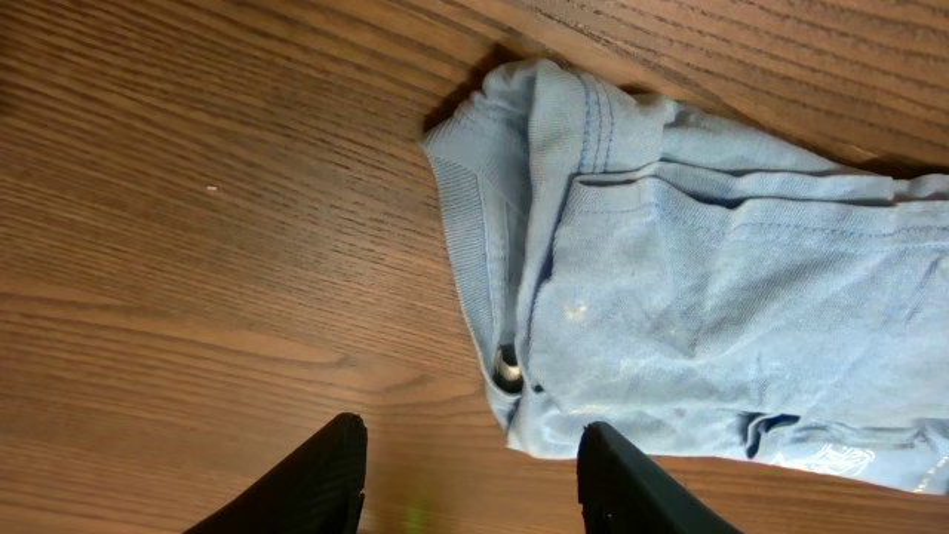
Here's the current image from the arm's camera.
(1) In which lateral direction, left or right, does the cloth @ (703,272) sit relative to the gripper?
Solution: right
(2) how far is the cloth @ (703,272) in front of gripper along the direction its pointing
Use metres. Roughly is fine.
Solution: approx. 0.09 metres
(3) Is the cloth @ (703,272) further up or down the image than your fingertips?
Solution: up
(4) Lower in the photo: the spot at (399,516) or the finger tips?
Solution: the spot at (399,516)
